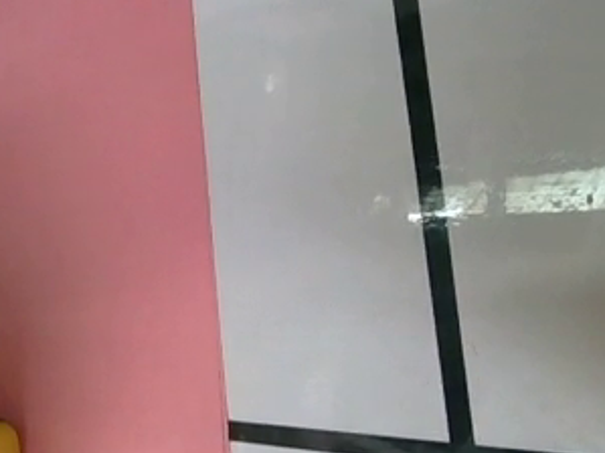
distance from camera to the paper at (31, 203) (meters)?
0.162 m.
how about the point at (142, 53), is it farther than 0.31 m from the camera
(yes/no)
No.
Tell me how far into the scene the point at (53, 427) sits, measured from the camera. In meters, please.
0.164 m.
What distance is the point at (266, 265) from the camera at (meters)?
0.138 m.
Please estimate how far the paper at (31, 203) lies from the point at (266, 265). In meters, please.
0.057 m.
